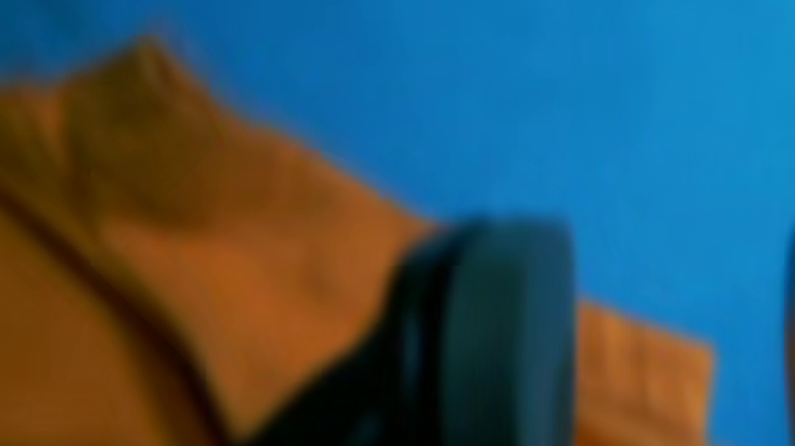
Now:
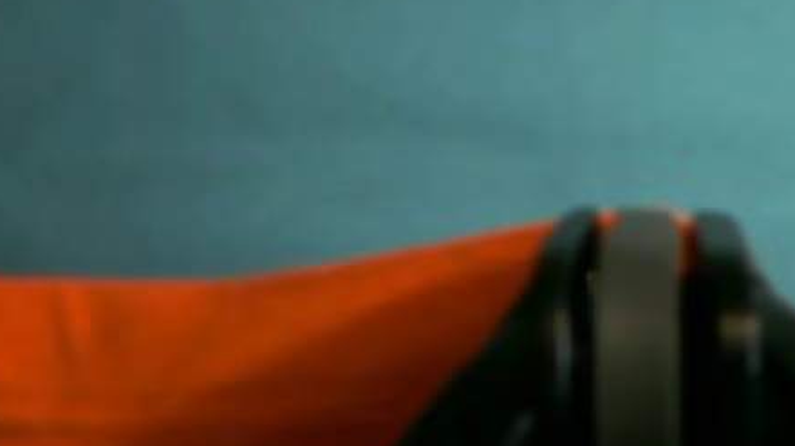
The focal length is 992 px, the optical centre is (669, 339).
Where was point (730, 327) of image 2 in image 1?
on the gripper
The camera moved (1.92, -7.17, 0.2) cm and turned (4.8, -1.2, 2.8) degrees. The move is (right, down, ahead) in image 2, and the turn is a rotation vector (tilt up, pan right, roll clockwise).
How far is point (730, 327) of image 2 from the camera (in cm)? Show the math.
Same point in image 1: it moves with the camera, so can't triangulate
Depth: about 9.3 cm
